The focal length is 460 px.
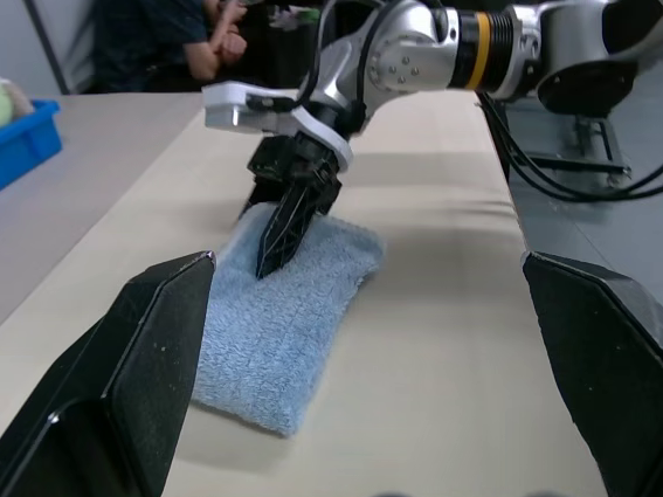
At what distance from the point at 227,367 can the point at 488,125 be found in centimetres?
44.9

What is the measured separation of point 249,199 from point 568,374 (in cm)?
32.8

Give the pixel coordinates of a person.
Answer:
[158, 20]

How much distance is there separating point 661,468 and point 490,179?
0.416m

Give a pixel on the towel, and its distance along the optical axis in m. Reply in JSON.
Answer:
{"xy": [280, 326], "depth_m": 0.285}

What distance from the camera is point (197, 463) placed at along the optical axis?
23.7cm

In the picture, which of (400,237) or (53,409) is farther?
(400,237)

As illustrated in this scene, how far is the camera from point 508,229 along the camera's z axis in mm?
382

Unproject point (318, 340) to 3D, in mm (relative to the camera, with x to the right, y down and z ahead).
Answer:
(-8, 56, 282)

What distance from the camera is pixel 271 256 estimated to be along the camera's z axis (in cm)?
31.9

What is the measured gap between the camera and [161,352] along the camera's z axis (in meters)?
0.073

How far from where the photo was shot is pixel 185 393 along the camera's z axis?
83 millimetres

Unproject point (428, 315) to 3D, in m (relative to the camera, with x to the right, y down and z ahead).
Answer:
(0.065, 0.045, 0.310)

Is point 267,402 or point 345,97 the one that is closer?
point 267,402

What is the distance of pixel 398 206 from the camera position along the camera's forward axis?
0.421 meters

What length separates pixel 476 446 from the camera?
0.237 metres

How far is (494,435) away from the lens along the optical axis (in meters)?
0.241

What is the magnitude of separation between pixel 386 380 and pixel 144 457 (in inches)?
8.58

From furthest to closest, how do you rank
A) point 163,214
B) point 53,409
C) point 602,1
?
point 163,214
point 602,1
point 53,409
